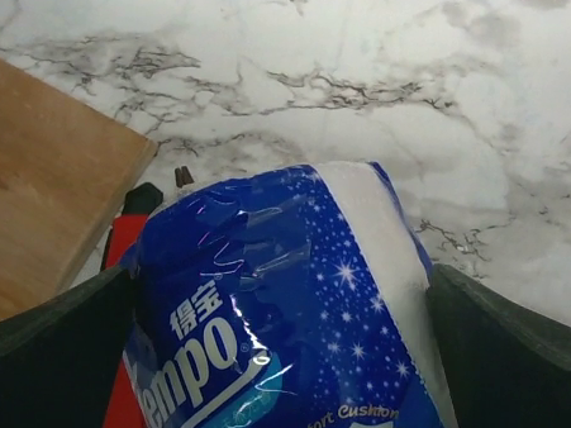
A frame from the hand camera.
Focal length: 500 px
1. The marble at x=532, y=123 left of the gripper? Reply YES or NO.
NO
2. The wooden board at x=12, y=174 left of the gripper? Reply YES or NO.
YES
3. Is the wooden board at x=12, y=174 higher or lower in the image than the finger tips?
In the image, the wooden board at x=12, y=174 appears higher than the finger tips.
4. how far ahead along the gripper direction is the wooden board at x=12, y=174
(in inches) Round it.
Approx. 4 inches.
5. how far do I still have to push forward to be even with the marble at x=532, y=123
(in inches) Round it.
That'd be 5 inches.
